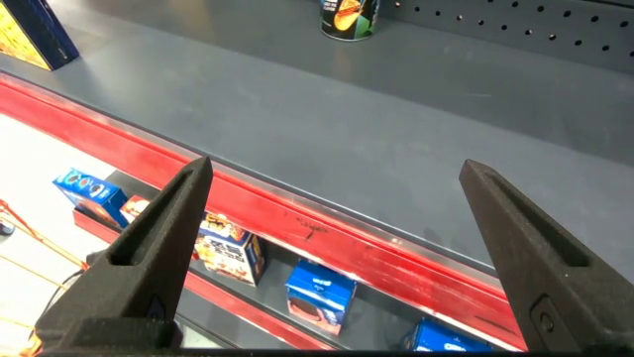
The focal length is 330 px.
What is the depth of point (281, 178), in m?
0.27
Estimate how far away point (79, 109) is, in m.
0.30
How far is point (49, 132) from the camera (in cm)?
32.7
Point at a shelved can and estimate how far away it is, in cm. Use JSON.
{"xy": [349, 15], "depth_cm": 37.1}
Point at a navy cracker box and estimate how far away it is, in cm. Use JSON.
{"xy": [320, 291], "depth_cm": 45.4}
